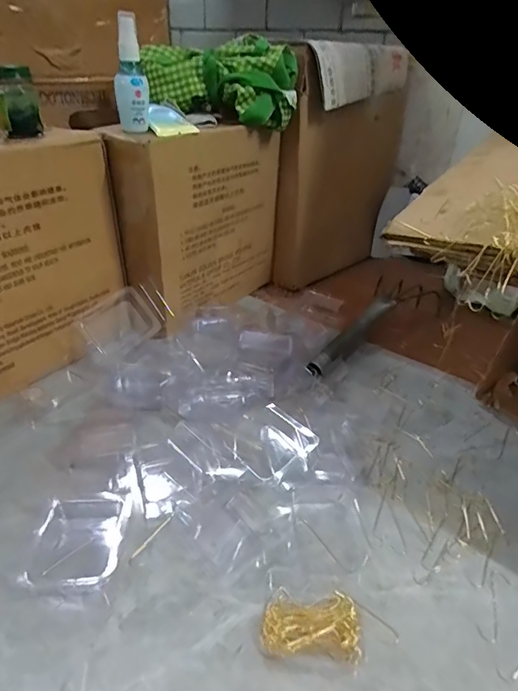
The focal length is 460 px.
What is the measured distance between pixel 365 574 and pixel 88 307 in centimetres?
46.4

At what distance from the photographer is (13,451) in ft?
1.618

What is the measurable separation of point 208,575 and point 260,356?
269mm

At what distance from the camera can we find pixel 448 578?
0.381m

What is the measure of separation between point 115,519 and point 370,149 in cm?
75.0

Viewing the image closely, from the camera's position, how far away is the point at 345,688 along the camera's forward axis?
309mm

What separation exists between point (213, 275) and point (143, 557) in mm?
439

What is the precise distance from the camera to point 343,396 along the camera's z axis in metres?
0.568

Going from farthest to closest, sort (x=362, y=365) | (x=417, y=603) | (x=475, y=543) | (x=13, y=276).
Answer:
1. (x=362, y=365)
2. (x=13, y=276)
3. (x=475, y=543)
4. (x=417, y=603)

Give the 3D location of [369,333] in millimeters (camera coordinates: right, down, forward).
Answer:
(175, -20, 727)

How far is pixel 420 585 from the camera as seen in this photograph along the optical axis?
1.229 ft

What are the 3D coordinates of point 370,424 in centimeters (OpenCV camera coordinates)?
(12.9, 9.1, 53.2)

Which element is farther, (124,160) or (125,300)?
(125,300)

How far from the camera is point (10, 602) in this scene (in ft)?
1.159

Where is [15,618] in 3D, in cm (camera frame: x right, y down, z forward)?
(-18.4, 20.6, 34.4)

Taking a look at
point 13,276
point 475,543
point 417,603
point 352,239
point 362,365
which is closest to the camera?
point 417,603

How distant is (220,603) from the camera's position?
14.04 inches

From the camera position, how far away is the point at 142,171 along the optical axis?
0.547 meters

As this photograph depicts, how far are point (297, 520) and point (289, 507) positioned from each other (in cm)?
1.5

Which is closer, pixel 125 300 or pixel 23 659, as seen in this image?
pixel 23 659

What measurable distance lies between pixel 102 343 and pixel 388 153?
0.636 meters

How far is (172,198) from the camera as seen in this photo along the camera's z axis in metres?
0.586

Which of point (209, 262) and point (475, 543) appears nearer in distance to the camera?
point (475, 543)
